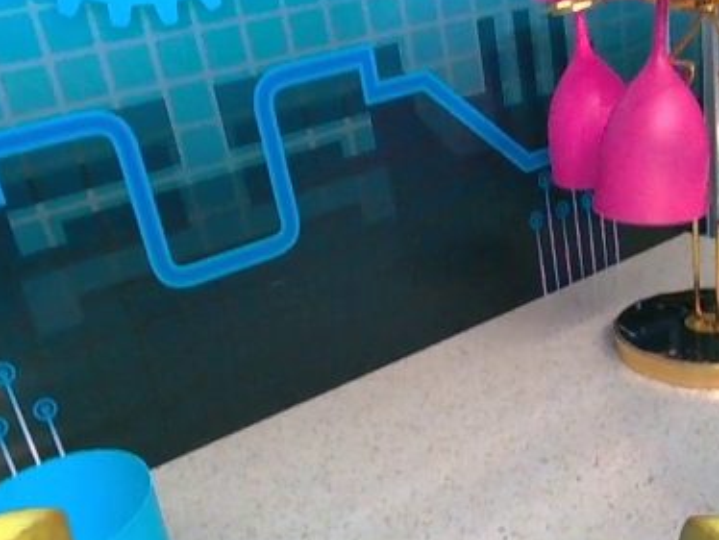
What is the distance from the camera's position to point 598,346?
68.1 cm

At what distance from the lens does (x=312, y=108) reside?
25.16 inches

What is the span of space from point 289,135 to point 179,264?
0.464 feet

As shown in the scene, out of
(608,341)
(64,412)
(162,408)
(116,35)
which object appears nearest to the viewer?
(116,35)

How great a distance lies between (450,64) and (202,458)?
1.370 feet

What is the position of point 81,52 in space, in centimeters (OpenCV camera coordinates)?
(-20.1, -15.7, 54.3)

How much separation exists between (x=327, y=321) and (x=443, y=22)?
0.961 feet

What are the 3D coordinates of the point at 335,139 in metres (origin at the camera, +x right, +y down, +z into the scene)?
(-0.021, -0.114, 0.656)

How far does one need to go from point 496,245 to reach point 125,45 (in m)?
0.40

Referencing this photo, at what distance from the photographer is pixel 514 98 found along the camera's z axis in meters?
0.74

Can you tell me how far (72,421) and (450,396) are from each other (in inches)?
12.35

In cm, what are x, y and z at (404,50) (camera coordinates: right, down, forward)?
(4.0, -19.5, 67.1)

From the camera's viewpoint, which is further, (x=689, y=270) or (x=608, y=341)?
(x=689, y=270)

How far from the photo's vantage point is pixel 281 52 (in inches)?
24.27

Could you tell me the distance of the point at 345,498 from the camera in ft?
1.78

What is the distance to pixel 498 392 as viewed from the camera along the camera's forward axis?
639 mm

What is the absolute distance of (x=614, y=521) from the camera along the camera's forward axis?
469 millimetres

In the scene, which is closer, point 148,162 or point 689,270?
point 148,162

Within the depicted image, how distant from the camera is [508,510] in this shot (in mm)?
497

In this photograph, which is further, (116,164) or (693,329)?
(693,329)

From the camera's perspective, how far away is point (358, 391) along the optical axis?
68.9 cm

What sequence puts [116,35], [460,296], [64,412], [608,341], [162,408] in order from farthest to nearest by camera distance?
[460,296]
[608,341]
[162,408]
[64,412]
[116,35]

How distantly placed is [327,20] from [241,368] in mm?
306
